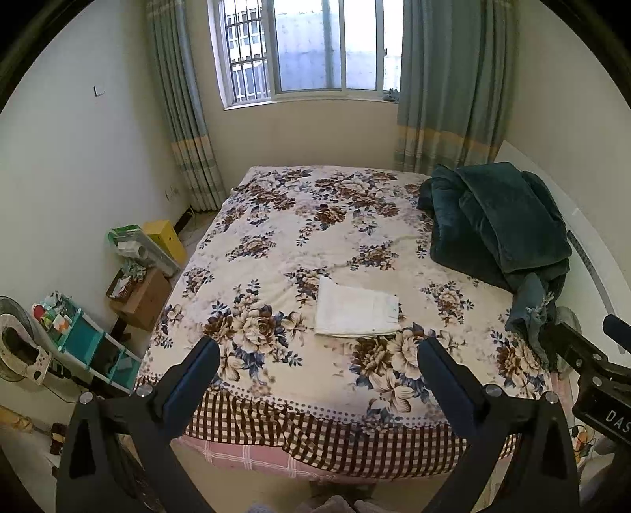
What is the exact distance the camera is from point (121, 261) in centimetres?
150.9

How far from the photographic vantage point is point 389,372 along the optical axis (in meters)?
0.83

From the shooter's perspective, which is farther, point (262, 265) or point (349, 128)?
point (349, 128)

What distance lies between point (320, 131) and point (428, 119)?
3.070 ft

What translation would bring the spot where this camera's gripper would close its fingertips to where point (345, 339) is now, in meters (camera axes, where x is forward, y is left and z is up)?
(0.799, -0.106, -0.252)

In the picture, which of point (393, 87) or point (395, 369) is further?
point (393, 87)

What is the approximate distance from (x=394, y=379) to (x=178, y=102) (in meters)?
2.60

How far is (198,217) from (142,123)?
4.196 ft

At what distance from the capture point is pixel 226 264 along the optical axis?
122.4cm

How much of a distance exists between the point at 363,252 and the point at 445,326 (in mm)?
561

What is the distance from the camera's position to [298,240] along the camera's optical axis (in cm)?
131.4

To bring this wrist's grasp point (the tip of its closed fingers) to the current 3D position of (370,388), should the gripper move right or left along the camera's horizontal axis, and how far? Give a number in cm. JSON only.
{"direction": "right", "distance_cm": 19.0}

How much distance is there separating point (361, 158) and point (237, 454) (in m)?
2.24

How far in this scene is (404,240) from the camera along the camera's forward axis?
4.255ft

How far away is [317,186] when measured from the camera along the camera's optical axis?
5.599 feet

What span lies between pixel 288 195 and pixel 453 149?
1524mm

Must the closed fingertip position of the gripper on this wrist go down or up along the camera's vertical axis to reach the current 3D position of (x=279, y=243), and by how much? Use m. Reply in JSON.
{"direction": "up", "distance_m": 0.162}

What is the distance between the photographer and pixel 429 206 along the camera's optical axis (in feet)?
4.67

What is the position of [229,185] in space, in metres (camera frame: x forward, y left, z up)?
(2.428, 0.979, 0.897)

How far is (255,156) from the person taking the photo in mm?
2139

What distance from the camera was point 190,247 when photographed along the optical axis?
2171 mm

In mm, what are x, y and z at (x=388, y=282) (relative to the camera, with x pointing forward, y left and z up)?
(1112, -328, -72)

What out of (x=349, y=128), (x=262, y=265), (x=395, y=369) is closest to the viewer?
(x=395, y=369)

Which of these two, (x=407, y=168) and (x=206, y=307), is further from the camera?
(x=407, y=168)

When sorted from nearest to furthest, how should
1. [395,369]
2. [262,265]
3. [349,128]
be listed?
[395,369] < [262,265] < [349,128]

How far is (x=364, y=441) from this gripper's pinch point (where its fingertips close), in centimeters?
78.7

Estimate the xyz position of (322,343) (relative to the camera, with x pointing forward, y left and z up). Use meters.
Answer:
(0.920, -0.015, -0.301)
